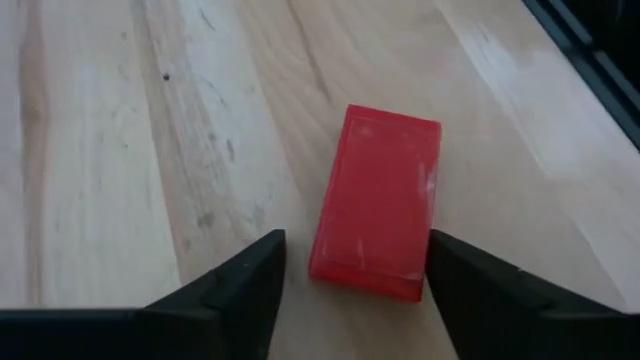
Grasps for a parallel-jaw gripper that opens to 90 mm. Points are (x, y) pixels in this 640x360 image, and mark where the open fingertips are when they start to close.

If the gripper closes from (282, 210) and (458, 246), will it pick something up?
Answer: Yes

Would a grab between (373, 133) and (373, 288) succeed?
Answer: No

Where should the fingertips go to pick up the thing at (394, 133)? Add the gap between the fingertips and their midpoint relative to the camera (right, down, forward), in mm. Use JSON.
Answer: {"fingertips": [[295, 185], [453, 222]], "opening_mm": 56, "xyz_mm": [18, 7, 112]}

